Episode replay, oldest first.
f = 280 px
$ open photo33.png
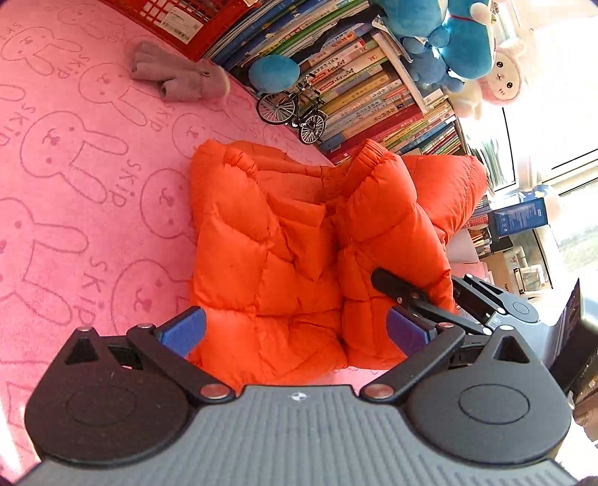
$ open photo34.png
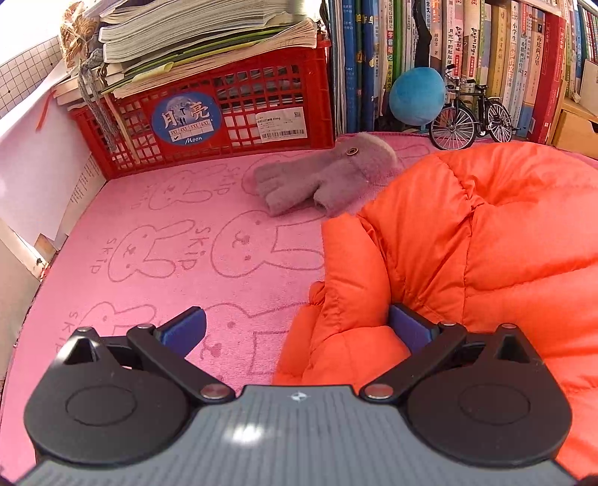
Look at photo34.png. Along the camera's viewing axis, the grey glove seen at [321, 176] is 25 centimetres out.
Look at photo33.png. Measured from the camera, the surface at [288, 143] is 43 centimetres away.
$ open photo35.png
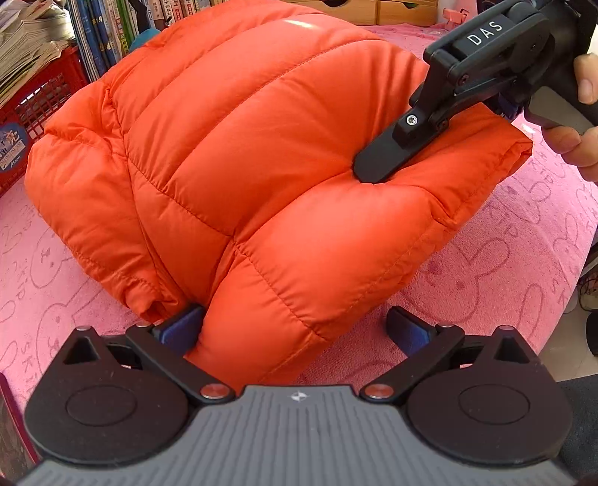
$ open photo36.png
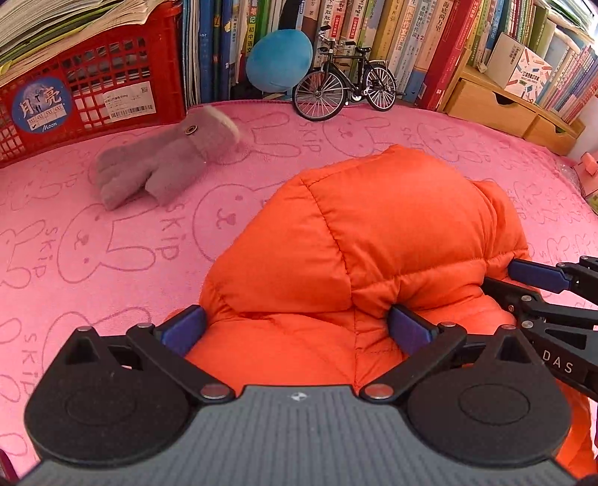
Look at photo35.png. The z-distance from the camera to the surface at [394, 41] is 46 centimetres.
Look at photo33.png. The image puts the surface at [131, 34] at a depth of 23 centimetres.
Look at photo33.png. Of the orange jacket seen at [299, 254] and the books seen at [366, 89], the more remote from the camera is the books.
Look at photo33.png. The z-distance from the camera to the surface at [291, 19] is 29 centimetres.
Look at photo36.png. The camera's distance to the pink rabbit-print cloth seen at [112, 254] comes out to 18 centimetres.
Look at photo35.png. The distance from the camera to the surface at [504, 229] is 19 centimetres.
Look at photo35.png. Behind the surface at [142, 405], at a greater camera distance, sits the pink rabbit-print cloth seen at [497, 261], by 13 centimetres.
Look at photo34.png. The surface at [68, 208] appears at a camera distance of 29 centimetres.
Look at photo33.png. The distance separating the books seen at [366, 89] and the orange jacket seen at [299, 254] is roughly 36 centimetres.
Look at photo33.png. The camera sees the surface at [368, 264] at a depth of 22 centimetres.
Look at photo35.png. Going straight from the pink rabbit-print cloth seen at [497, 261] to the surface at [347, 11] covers 59 centimetres.
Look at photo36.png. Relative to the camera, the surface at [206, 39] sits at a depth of 22 centimetres.
